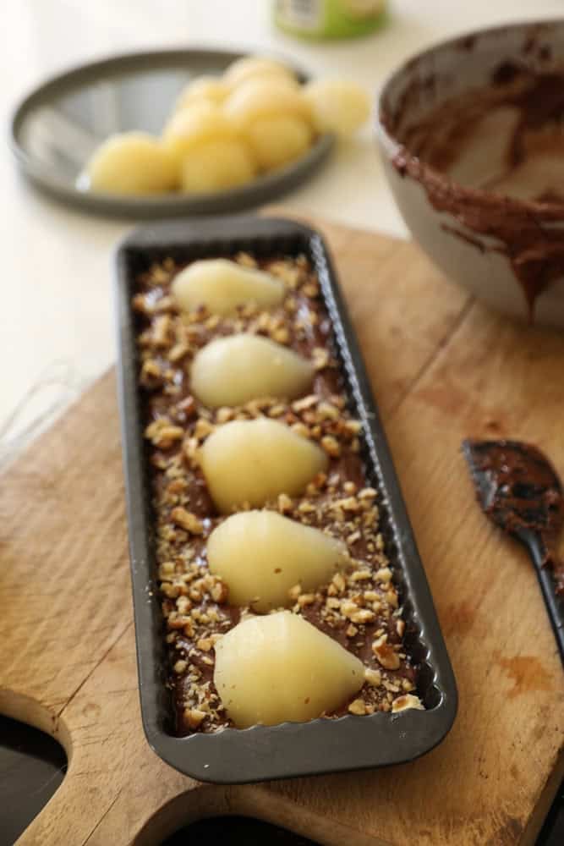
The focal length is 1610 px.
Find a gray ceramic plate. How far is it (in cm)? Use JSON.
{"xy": [128, 107], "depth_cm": 126.0}
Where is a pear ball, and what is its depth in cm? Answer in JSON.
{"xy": [282, 672], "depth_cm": 73.0}
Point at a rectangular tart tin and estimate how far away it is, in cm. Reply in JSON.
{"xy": [395, 529], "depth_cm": 80.0}
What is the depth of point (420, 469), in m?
0.891
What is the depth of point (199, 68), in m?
1.304
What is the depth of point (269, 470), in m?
0.844
